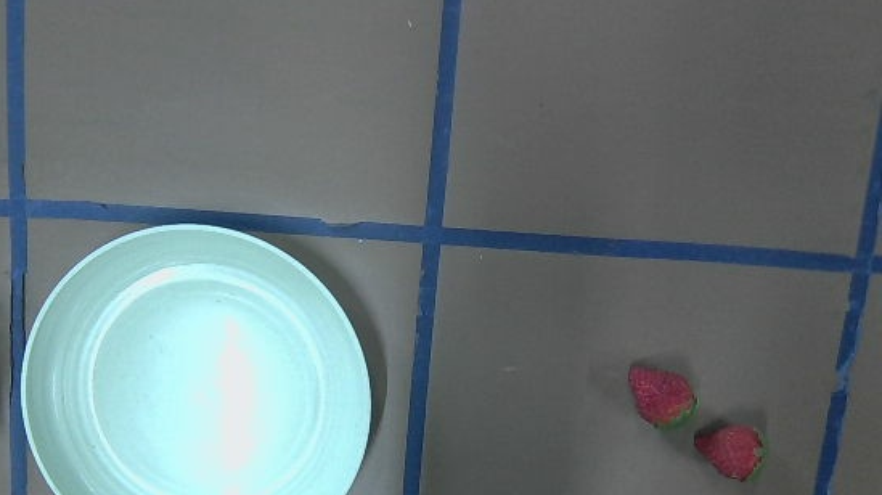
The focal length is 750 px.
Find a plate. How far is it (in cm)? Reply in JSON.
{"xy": [195, 372], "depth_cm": 43.4}
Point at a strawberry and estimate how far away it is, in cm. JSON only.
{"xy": [665, 400], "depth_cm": 40.4}
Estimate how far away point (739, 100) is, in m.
0.402
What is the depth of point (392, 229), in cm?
42.1
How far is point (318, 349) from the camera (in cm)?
42.3
